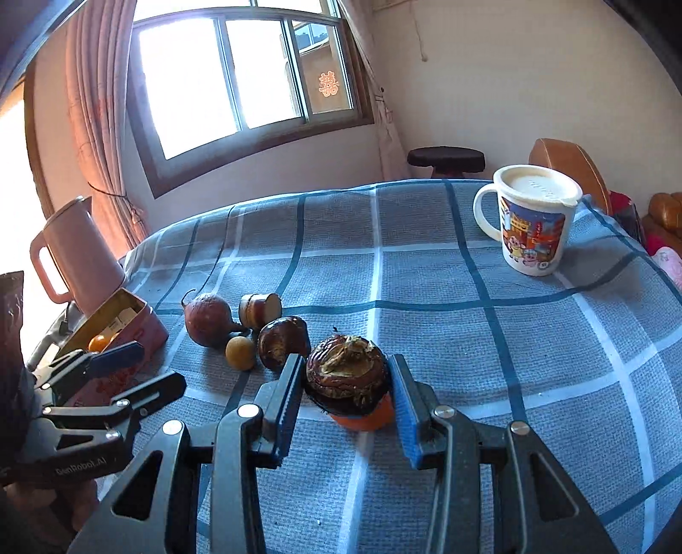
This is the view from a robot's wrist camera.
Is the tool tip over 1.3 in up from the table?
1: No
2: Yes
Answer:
2
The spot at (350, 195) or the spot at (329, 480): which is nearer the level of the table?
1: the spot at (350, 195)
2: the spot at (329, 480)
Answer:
2
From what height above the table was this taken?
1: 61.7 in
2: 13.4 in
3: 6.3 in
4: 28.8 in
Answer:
3
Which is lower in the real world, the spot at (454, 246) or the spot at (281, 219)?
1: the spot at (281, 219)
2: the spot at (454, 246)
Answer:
2
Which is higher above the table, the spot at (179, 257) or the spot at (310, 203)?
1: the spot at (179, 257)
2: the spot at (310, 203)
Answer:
2
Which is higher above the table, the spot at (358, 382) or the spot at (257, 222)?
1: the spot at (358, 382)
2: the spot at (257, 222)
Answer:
1
